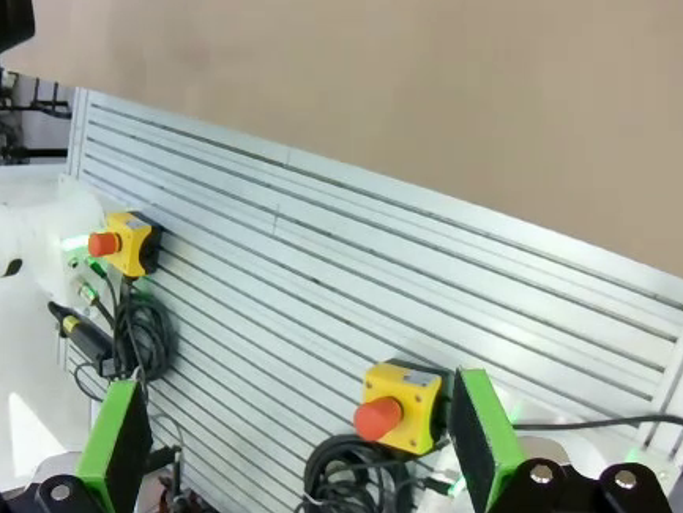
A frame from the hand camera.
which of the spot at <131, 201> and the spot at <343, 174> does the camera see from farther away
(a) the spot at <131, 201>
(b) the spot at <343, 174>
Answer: a
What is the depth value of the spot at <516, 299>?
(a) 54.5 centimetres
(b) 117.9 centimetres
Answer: a
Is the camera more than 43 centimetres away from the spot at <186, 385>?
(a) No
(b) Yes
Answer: b
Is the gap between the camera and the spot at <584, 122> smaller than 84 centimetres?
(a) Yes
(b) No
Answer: a
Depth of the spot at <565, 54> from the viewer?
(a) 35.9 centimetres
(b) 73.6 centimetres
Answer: a
